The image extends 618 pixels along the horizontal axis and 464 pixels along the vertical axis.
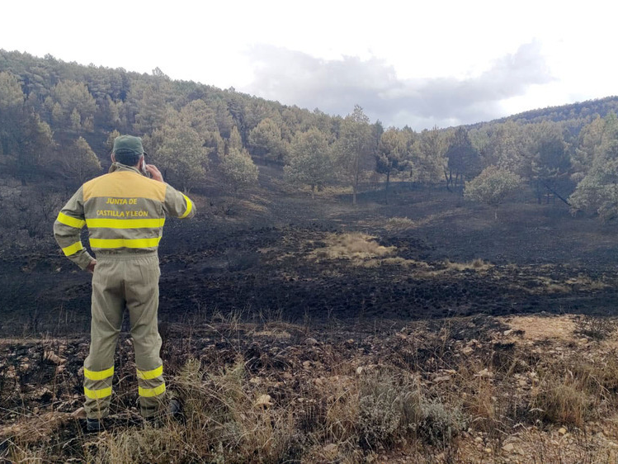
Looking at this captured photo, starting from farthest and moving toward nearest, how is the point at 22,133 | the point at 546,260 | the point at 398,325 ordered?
the point at 22,133 > the point at 546,260 > the point at 398,325

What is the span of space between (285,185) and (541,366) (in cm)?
4095

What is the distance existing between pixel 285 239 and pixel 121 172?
1742cm

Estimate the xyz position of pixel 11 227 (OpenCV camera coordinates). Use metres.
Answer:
(-14.49, -0.23, 18.79)

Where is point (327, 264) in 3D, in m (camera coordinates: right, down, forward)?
(0.70, 1.24, 14.52)

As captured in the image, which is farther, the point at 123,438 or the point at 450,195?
the point at 450,195

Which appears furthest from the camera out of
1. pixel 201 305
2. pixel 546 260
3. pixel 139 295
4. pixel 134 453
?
pixel 546 260

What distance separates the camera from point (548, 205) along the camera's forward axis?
31.2 m

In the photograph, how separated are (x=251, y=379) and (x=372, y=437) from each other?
1391mm

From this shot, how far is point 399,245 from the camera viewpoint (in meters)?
19.8

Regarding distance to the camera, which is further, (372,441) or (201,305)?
(201,305)

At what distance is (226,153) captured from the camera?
4459 centimetres

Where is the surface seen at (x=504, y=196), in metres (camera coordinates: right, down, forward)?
(14.57, -2.68, 27.98)

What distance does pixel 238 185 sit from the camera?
35176 mm

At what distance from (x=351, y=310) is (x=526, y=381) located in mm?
5623

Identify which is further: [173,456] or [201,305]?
[201,305]

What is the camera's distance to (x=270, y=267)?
46.7 feet

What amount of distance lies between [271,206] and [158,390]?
3215cm

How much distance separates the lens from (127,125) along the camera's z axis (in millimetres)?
47638

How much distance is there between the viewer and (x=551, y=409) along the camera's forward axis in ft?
10.2

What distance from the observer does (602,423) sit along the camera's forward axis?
118 inches

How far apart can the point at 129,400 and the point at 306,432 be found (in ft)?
4.91

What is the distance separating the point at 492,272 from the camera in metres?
13.5
